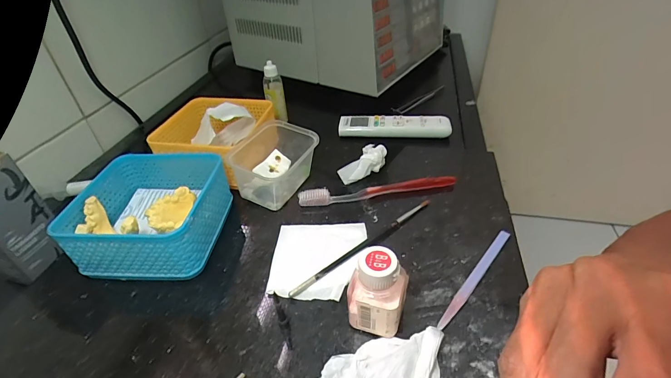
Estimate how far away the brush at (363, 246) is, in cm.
35.8
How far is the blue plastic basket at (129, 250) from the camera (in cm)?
37.6
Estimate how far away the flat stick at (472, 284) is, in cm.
32.4
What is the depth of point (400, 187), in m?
0.417
